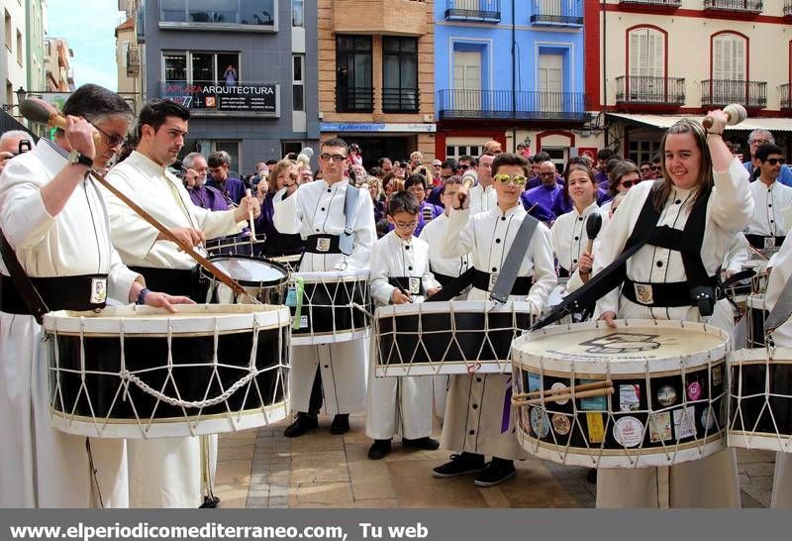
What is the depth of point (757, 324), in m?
4.730
